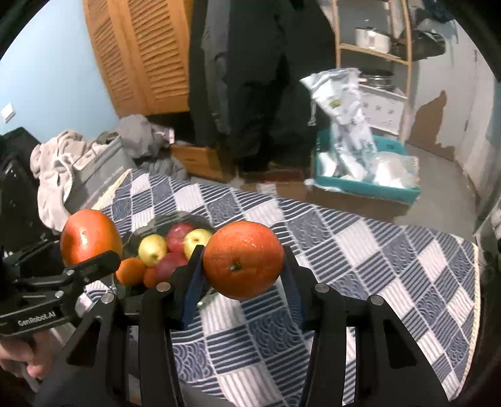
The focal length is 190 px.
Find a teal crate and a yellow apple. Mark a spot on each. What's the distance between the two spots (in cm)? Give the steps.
Teal crate: at (407, 197), depth ≈ 41.2 cm
Yellow apple: at (199, 236), depth ≈ 29.4 cm
Offset in the image plane ≈ 55.7 cm
Depth offset = 41.2 - 29.4 = 11.8 cm
Total distance = √(offset in the image plane² + depth offset²) = √(55.7² + 11.8²) = 56.9 cm
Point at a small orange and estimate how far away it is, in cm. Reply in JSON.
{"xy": [131, 270], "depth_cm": 30.6}
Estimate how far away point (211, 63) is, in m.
0.489
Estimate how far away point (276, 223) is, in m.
0.364
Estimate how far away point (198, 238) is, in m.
0.292
